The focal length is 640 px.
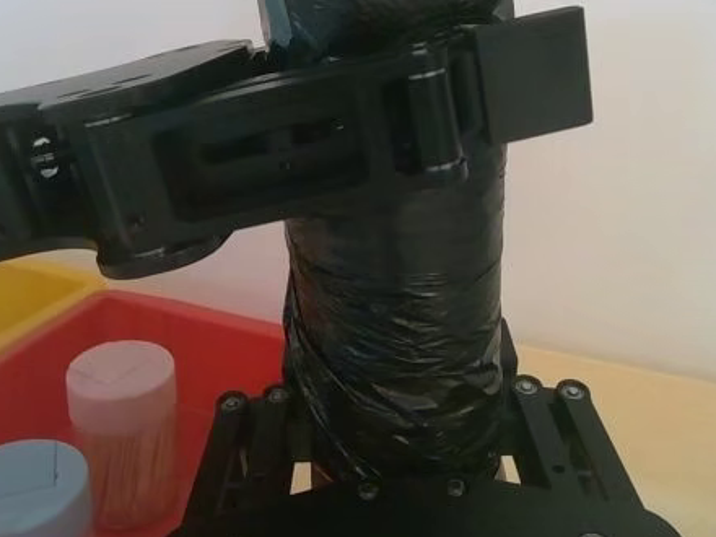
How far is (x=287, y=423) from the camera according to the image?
0.144 metres

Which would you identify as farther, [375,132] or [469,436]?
[469,436]

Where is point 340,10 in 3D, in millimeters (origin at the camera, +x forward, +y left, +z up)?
(94, 3, 39)

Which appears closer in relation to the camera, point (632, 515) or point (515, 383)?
point (632, 515)

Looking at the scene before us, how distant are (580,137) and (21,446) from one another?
28.7 cm

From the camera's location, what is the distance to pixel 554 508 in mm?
111

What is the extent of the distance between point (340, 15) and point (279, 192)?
0.029 meters

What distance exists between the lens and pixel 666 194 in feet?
1.032

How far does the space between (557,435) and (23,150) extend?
0.115 meters

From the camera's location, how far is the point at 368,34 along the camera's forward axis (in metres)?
0.094

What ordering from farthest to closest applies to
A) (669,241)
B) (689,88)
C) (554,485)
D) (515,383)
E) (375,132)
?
1. (669,241)
2. (689,88)
3. (515,383)
4. (554,485)
5. (375,132)

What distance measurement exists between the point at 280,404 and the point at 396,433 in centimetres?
3.1

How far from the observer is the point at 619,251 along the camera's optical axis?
33.5 cm

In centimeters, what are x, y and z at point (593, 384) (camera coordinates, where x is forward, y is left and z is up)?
(35.0, -12.8, -6.3)

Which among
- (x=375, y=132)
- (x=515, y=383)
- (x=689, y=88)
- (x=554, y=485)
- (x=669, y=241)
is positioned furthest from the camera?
(x=669, y=241)

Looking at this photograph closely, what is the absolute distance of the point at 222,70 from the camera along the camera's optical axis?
0.103m

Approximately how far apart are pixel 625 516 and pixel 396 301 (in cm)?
5.3

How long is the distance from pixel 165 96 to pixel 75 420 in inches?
10.24

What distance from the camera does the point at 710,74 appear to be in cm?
28.3

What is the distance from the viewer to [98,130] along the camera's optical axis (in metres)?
0.078

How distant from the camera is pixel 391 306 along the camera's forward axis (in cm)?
11.6

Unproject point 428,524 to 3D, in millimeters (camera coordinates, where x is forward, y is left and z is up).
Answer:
(109, -12, -42)
